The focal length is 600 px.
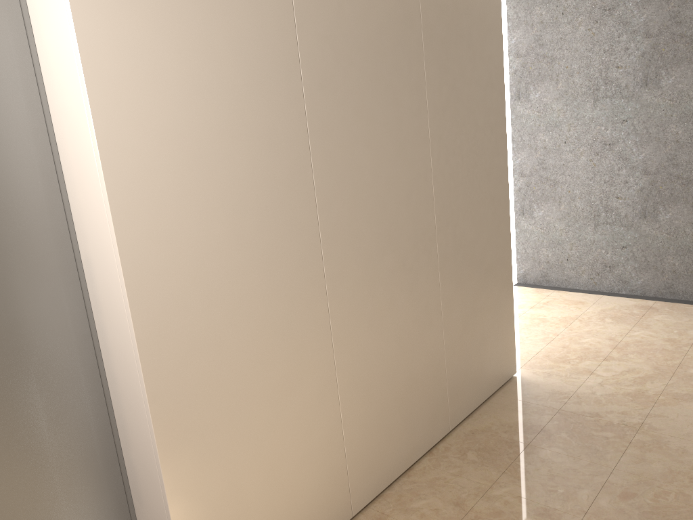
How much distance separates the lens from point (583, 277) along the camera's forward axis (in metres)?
5.13

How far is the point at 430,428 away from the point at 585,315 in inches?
85.3

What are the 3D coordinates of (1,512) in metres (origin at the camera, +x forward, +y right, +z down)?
(1.60, -0.92, 0.67)

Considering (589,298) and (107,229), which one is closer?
(107,229)

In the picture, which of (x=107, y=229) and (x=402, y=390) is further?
(x=402, y=390)

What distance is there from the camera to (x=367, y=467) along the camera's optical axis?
2584 millimetres

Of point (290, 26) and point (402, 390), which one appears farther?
point (402, 390)

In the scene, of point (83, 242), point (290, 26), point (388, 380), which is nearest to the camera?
point (83, 242)

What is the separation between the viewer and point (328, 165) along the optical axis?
2.26 meters

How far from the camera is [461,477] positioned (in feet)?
9.01

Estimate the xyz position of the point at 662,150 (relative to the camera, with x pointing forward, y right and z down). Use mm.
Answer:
(4505, 2370, -820)

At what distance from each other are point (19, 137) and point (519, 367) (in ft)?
10.2

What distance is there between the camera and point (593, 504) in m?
2.47

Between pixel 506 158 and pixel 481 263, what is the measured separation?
0.63 metres

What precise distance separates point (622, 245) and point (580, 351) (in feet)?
4.48

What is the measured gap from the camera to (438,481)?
2734 mm

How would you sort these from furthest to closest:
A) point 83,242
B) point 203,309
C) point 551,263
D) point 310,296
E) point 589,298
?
point 551,263
point 589,298
point 310,296
point 203,309
point 83,242

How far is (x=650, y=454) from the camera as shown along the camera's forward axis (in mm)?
2762

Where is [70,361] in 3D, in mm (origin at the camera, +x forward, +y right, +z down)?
(1766, -811, 300)

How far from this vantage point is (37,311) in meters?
1.67

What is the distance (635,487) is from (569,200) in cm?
297

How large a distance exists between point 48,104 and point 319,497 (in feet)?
5.54

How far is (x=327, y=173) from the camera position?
2.25 m
